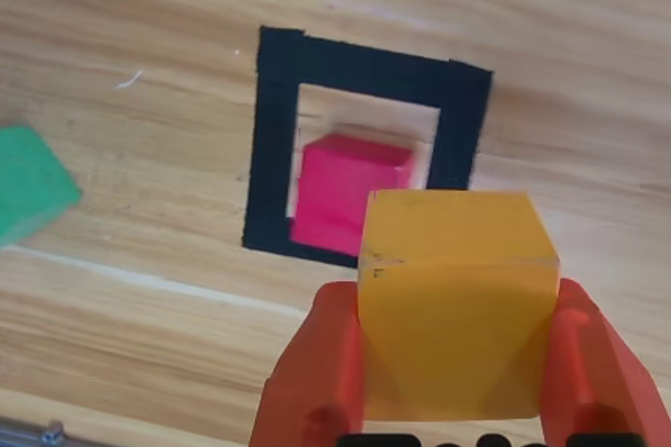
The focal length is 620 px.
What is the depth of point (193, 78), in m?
0.27
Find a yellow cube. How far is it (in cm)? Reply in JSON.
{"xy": [457, 264], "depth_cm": 12.0}
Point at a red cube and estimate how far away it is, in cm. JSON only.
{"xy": [346, 168], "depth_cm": 23.7}
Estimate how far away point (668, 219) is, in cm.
27.2
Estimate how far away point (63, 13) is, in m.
0.27
